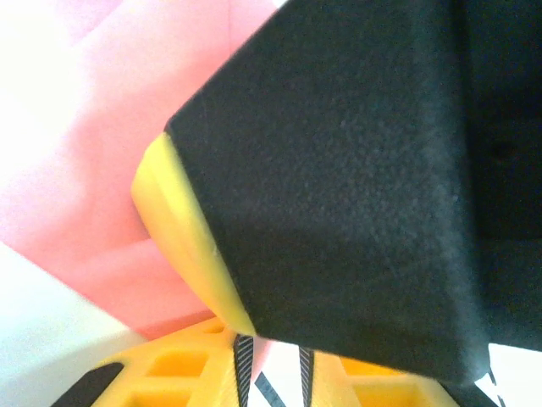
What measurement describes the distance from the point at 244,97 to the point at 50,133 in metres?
0.06

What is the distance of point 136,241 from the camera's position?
80 millimetres

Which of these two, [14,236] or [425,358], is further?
[14,236]

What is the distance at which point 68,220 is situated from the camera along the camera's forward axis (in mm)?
72

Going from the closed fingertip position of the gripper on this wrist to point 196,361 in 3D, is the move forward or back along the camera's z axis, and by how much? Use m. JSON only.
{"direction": "back", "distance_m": 0.023}

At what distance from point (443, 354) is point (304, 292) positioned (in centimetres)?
1.9

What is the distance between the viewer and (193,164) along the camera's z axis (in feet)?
0.14

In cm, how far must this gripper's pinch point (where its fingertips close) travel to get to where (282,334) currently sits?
4.4

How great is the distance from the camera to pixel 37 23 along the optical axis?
0.07 m

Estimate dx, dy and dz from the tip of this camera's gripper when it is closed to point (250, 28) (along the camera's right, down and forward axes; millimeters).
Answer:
(-7, -86, 4)

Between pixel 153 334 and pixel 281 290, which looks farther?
pixel 153 334

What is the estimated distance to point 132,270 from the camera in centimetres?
7.9

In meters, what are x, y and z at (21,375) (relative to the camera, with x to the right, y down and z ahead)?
(-0.050, 0.034, 0.067)

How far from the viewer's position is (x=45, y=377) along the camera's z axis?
70 millimetres

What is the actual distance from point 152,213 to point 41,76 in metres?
0.04

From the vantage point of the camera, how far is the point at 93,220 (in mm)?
75

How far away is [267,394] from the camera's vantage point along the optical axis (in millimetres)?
100

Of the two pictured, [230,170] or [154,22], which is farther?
[154,22]

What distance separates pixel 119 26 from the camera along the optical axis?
0.256 feet

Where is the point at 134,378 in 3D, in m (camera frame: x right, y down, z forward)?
(-0.024, 0.031, 0.059)

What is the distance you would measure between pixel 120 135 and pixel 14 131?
2.0 cm

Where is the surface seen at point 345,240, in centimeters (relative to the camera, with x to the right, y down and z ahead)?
(0.9, 0.4, 4.0)

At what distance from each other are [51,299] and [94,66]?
52mm

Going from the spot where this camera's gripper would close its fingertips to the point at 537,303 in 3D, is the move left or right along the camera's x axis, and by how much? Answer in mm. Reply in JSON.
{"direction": "right", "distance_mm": 32}

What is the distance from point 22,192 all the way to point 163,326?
0.04 m
